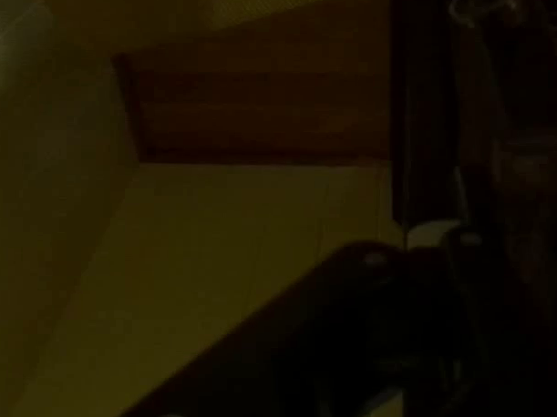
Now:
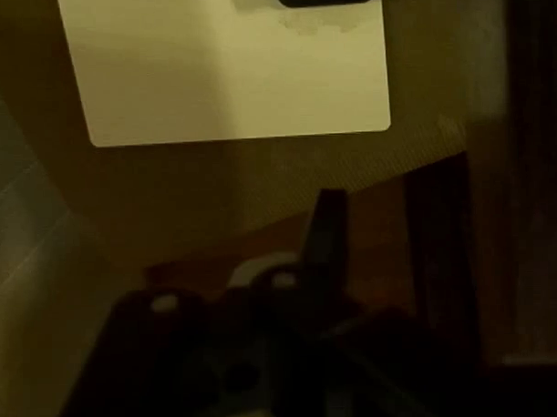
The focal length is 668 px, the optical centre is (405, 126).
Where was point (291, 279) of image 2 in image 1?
on the gripper
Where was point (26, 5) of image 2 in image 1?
out of view
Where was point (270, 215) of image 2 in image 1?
[246, 10]
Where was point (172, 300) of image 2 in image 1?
on the gripper
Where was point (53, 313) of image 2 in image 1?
[22, 104]
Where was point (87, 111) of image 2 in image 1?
out of view
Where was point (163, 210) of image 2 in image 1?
out of view
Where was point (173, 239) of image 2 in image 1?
[142, 26]
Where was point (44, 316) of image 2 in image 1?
[12, 105]
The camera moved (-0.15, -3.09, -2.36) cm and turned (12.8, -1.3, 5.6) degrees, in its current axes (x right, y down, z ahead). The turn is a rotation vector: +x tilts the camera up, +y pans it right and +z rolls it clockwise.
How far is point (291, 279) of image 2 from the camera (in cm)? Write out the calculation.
Match in image 1: it moves with the camera, so can't triangulate
Depth by eye ≈ 11.3 cm
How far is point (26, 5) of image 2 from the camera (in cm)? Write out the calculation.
Match in image 1: out of view, so can't triangulate
Depth by eye ≈ 41.8 cm
